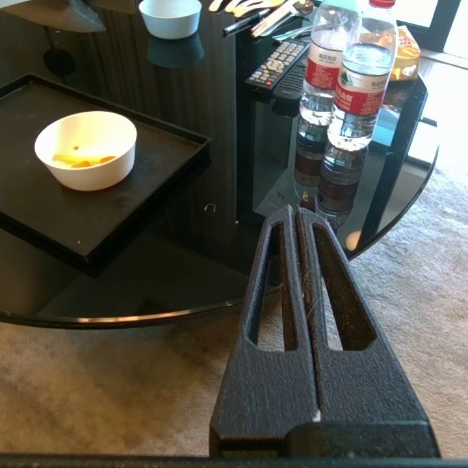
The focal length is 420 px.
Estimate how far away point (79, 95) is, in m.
0.658
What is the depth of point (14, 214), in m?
0.489
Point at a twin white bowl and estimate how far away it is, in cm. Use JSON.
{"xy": [97, 132], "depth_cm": 55.8}
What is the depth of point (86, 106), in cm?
64.8
